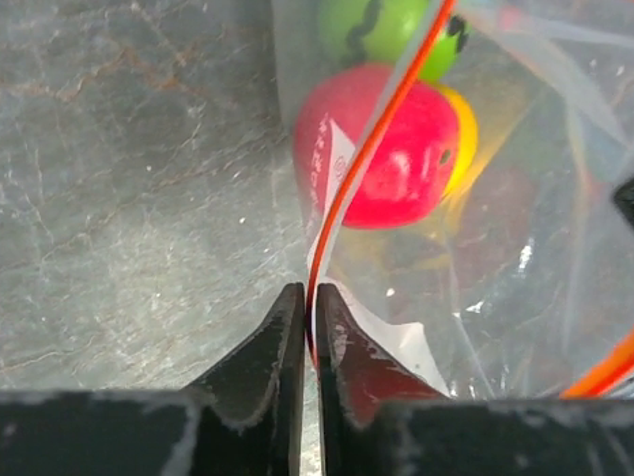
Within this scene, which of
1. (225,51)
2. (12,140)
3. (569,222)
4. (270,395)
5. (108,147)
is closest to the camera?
(270,395)

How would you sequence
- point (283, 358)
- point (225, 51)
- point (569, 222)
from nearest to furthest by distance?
point (283, 358), point (225, 51), point (569, 222)

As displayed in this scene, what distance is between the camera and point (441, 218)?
1.314 feet

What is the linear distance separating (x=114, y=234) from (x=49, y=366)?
7.5 cm

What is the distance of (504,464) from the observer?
0.033m

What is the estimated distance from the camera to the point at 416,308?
16.17 inches

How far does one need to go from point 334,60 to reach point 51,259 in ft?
0.612

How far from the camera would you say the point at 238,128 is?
0.979 feet

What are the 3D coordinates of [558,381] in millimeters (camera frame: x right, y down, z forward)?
(253, 150, 556)

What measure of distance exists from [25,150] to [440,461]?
0.259 meters

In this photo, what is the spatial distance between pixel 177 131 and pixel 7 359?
0.141 meters

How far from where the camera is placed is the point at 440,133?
238mm

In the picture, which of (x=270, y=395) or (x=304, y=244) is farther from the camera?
(x=304, y=244)

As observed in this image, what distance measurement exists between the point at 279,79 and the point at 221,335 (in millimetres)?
155

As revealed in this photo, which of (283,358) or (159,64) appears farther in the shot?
(159,64)

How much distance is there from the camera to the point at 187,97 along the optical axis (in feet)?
0.913

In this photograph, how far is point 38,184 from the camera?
9.81 inches

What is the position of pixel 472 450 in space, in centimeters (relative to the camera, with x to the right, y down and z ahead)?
(1.0, 1.3, 3.3)

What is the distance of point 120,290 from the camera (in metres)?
0.282

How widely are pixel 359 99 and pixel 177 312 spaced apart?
156 millimetres

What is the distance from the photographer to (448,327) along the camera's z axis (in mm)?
435

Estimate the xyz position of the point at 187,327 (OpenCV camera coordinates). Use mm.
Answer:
(-75, 51, 308)
